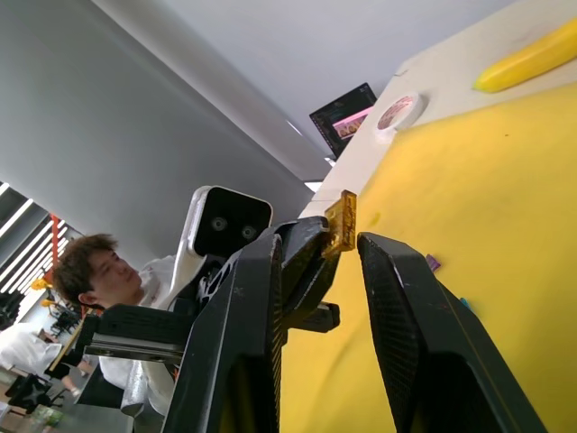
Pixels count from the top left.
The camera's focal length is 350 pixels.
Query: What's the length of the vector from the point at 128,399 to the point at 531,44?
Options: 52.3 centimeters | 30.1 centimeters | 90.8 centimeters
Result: 52.3 centimeters
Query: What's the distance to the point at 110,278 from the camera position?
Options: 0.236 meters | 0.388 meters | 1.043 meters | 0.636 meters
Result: 1.043 meters
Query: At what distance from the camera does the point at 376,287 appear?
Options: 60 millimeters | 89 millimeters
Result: 89 millimeters
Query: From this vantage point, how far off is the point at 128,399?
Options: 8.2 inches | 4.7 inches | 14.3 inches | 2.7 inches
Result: 8.2 inches
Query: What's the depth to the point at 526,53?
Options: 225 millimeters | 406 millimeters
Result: 406 millimeters
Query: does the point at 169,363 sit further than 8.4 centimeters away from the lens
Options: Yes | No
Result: Yes
